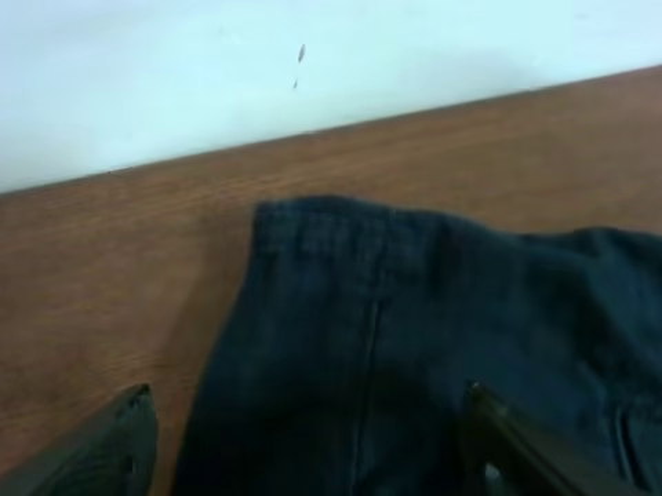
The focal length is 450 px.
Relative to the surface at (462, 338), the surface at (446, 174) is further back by 0.06 m.
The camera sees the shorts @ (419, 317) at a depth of 0.12 m.
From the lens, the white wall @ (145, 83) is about 0.15 m away.
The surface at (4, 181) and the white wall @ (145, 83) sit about 0.07 m from each other.
